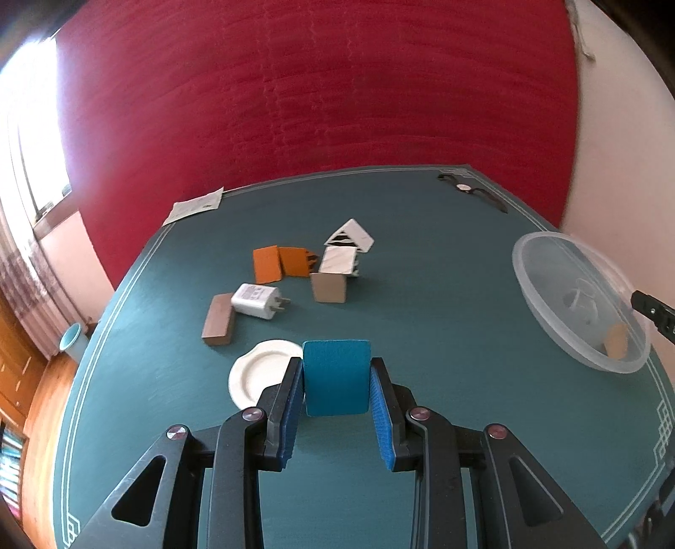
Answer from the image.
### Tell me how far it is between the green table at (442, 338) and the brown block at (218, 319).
~20.8 cm.

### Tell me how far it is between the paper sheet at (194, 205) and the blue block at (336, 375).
~55.9 cm.

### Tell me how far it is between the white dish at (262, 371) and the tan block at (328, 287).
~9.9 cm.

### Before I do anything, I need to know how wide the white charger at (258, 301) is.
~3.2 cm.

